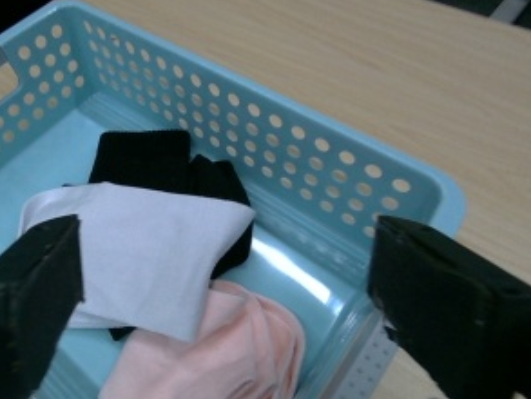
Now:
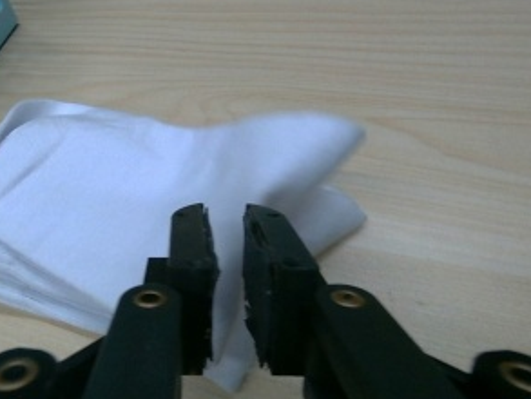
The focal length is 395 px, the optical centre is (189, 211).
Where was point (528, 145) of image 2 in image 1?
out of view
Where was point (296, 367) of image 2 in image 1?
on the gripper
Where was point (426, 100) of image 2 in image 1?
out of view
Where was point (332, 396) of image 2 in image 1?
on the gripper
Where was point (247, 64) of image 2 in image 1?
out of view
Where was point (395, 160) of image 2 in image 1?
out of view
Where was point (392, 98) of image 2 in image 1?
out of view
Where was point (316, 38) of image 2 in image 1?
out of view
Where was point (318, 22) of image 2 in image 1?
out of view
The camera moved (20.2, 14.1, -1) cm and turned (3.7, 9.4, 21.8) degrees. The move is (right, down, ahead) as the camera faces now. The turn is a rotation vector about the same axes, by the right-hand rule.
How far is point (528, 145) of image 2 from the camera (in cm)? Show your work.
In image 1: out of view, so can't triangulate
Depth by eye ≈ 16.9 cm
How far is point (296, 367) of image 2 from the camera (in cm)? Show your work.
In image 1: it moves with the camera, so can't triangulate
Depth by eye ≈ 7.6 cm
